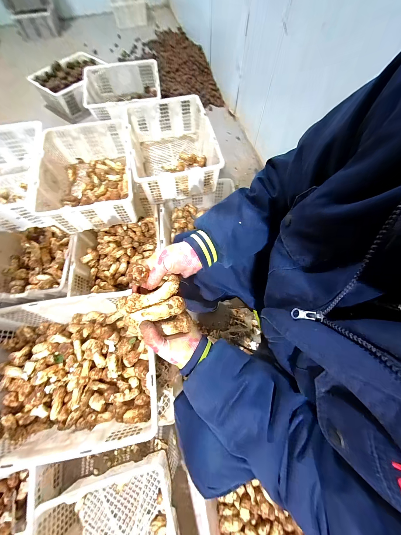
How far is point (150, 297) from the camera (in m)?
0.29
